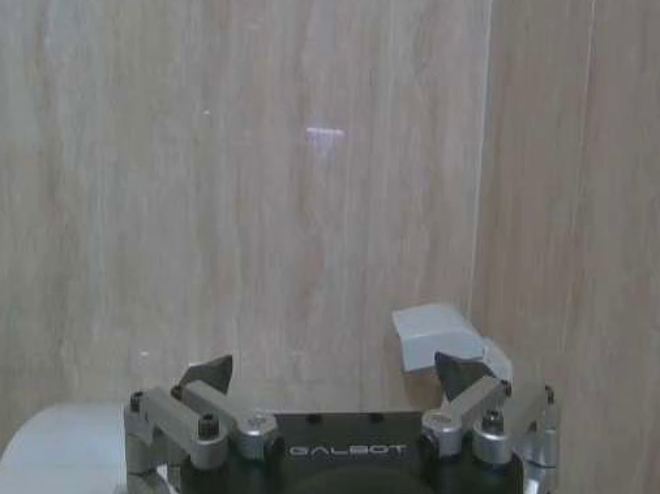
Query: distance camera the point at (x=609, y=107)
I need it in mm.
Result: About 442 mm.
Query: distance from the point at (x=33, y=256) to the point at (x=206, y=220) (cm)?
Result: 29.1 cm
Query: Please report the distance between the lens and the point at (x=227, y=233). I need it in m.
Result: Roughly 0.702 m from the viewpoint.
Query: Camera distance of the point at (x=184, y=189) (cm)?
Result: It's roughly 68.8 cm from the lens.
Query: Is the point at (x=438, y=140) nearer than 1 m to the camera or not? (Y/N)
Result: Y.
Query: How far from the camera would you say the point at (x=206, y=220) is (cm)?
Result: It's 69.7 cm away.
